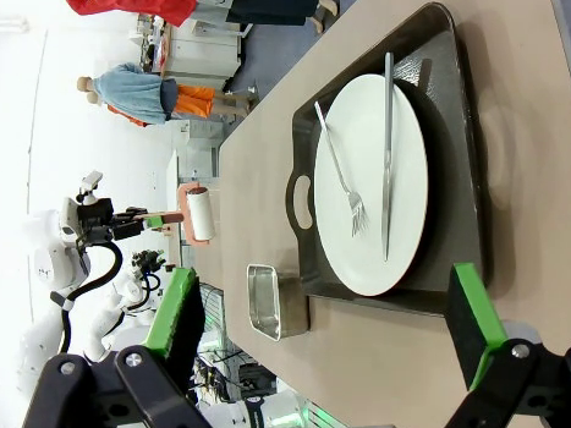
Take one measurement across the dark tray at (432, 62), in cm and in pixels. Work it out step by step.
Actual size ≈ 29.2 cm
Edges: (373, 46), (393, 308)
Apparent size = √((393 − 373)² + (308 − 46)²) = 263 px
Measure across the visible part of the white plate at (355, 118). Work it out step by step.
Actual size ≈ 25.4 cm
Edges: (371, 75), (371, 295)
Apparent size = 295 − 75 = 220 px
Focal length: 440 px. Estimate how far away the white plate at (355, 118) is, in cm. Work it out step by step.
Depth = focal length × actual size / apparent size = 440 × 25.4 / 220 = 50.8 cm
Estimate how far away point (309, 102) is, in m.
0.649
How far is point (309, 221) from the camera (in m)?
0.708
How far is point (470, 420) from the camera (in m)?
0.076
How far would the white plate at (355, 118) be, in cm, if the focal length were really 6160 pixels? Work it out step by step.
Depth = focal length × actual size / apparent size = 6160 × 25.4 / 220 = 711.2 cm
